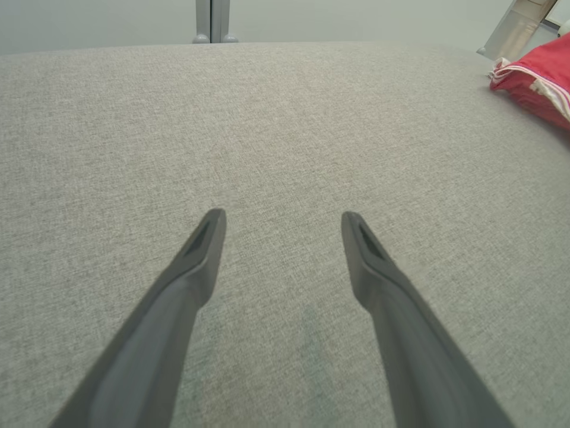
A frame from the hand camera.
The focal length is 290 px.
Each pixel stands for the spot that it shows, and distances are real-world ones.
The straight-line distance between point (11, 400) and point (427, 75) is 0.464 metres.
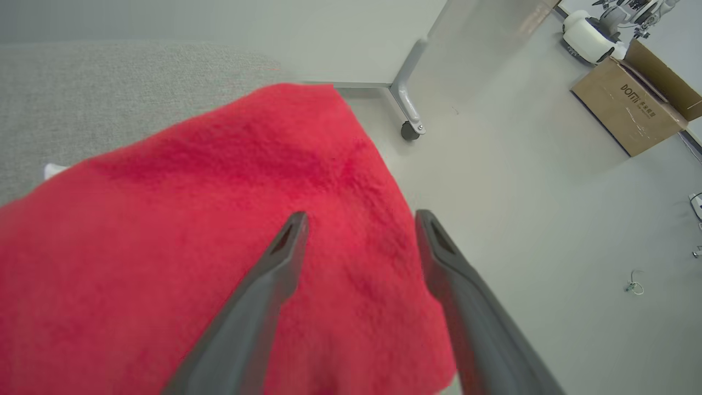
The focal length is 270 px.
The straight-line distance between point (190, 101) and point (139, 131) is 0.052 metres.
